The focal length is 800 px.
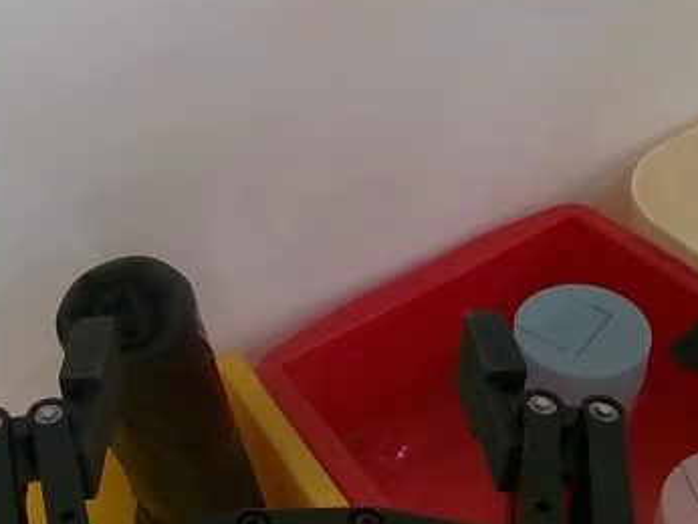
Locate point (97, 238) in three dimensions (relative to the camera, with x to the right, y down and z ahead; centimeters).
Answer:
(-9.1, -0.8, 28.1)

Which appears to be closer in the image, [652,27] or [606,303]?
[606,303]

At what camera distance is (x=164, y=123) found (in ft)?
0.899

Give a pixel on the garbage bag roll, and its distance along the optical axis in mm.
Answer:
(156, 410), 227 mm

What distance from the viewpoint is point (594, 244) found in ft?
1.275

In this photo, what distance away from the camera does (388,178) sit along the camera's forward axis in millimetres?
342

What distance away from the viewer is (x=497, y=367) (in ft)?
0.513

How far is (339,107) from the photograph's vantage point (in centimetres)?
31.2

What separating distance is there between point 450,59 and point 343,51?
53 mm

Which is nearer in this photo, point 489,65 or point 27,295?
point 27,295

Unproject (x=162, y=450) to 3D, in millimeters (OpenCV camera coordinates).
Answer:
(-58, 58, 240)

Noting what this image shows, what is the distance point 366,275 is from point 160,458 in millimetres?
146

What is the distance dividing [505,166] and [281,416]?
16.0 cm

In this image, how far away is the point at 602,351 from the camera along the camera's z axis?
0.303m

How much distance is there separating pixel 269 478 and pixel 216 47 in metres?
0.167

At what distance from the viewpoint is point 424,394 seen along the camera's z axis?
1.299 feet

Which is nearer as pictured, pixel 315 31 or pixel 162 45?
pixel 162 45

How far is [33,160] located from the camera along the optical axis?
25.5cm
